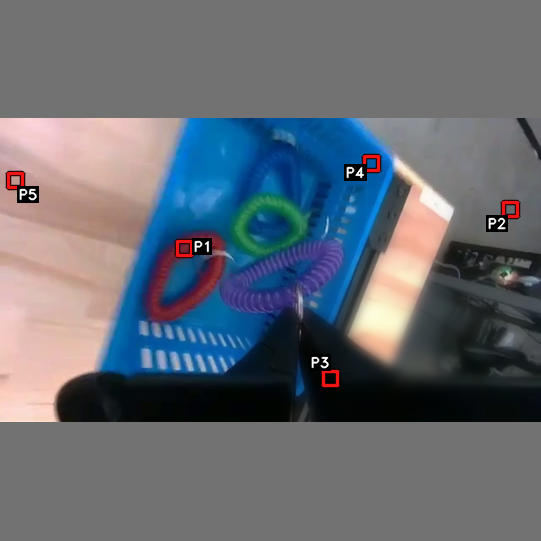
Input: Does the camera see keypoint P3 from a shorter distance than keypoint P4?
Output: yes
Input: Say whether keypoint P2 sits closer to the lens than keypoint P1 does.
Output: no
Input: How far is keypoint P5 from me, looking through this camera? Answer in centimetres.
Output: I'd estimate 12.3 cm.
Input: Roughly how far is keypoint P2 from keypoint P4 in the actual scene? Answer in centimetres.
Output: It's about 282.1 cm.
